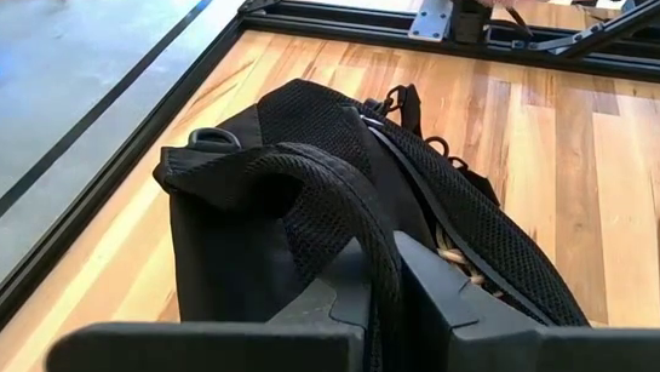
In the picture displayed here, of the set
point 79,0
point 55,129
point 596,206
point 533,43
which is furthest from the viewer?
point 79,0

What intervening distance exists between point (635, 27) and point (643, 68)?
71 mm

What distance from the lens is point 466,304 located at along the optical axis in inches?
2.53

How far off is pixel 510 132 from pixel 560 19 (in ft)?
0.953

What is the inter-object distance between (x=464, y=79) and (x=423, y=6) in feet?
0.517

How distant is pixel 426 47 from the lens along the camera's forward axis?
0.608 m

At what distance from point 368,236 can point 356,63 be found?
0.566m

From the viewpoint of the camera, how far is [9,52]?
2.169m

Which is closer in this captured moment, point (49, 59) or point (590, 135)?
point (590, 135)

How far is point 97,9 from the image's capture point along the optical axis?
240.4 centimetres

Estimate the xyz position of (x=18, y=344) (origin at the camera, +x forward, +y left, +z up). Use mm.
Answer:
(384, 297, -152)

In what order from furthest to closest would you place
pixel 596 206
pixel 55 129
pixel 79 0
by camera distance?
pixel 79 0
pixel 55 129
pixel 596 206

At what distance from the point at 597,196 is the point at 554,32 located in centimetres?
30.3

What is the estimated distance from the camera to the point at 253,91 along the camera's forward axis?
0.593 m

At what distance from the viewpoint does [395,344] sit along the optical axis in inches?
3.20

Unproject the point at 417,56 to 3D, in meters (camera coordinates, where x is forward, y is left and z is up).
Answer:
(0.612, -0.138, 0.204)

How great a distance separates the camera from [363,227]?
8.5 cm

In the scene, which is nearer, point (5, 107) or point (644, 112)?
point (644, 112)

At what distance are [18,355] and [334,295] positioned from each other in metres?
0.449

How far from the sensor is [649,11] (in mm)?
473

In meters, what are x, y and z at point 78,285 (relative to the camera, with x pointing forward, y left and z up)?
(0.417, 0.263, -0.104)

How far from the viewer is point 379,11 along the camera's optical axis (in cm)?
65.2

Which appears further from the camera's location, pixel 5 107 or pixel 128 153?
pixel 5 107
